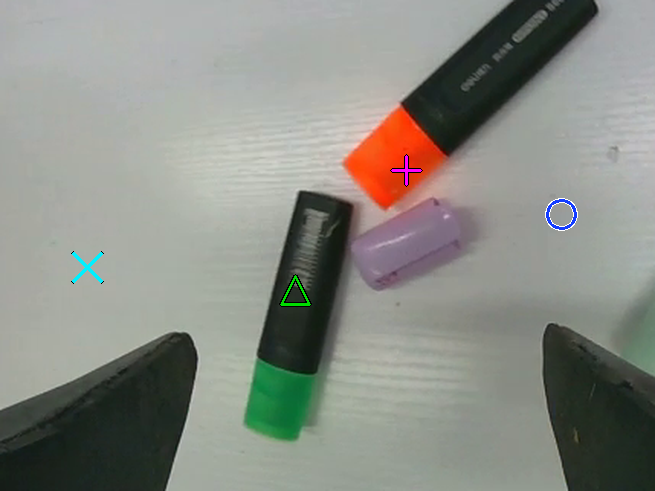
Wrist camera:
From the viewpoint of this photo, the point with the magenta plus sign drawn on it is 0.22 m away.
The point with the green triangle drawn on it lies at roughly 0.25 m from the camera.
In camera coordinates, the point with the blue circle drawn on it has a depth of 0.22 m.
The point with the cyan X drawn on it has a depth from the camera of 0.30 m.
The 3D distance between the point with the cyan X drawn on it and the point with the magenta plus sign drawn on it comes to 0.17 m.
